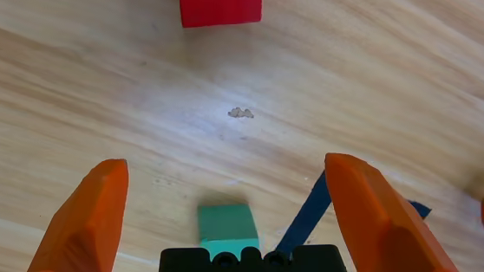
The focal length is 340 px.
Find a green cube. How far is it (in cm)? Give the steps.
Pixel: (227, 227)
Edge pixels: (200, 233), (256, 230)
Size in the image = sqrt((256 - 200)^2 + (233 - 230)^2) = 56 px
Real size ≈ 3.9 cm
Depth = focal length * real size / size in the image = 340 * 3.9 / 56 = 23.7 cm
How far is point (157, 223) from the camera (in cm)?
26.6
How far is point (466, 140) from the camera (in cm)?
24.8
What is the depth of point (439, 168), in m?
0.257
